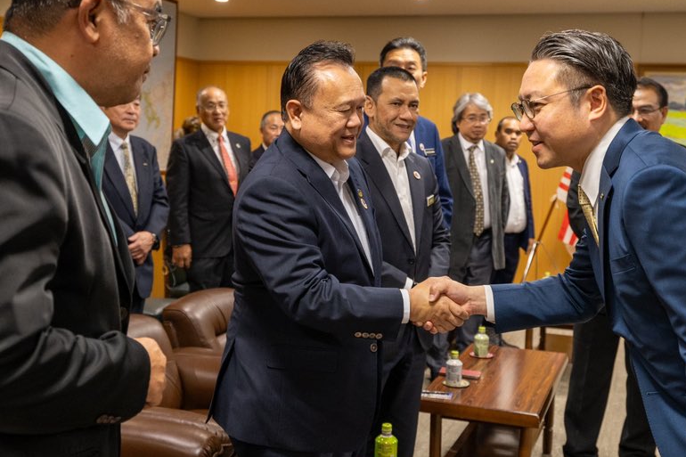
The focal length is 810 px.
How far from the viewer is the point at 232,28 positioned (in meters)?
9.59

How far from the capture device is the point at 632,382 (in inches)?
139

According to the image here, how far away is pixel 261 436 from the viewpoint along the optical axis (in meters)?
1.98

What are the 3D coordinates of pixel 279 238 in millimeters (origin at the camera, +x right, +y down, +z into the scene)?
(-150, 23, 1920)

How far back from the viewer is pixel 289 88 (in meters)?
2.17

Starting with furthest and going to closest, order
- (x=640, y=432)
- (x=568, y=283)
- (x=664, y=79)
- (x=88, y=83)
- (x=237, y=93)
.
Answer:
(x=237, y=93)
(x=664, y=79)
(x=640, y=432)
(x=568, y=283)
(x=88, y=83)

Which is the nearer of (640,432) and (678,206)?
(678,206)

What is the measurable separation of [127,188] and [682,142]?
20.2ft

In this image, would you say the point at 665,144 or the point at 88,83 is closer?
the point at 88,83

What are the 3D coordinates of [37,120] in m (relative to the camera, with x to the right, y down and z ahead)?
(-0.40, -0.14, 1.06)

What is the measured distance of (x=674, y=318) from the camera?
152 cm

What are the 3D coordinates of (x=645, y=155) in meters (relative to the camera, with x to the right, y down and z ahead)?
(0.60, -0.14, 1.60)

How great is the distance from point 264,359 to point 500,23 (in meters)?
7.26

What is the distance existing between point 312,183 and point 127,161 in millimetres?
2273

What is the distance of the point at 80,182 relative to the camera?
1163 mm

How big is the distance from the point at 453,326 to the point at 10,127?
1551mm

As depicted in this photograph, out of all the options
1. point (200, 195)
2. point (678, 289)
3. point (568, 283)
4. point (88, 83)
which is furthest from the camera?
point (200, 195)

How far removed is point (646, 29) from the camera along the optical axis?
8096 mm

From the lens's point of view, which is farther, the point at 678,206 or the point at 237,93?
the point at 237,93

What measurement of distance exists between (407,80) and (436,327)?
1.15 meters

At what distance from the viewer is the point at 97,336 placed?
1198 millimetres

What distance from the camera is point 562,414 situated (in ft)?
15.6

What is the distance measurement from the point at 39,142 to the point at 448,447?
3.49 metres
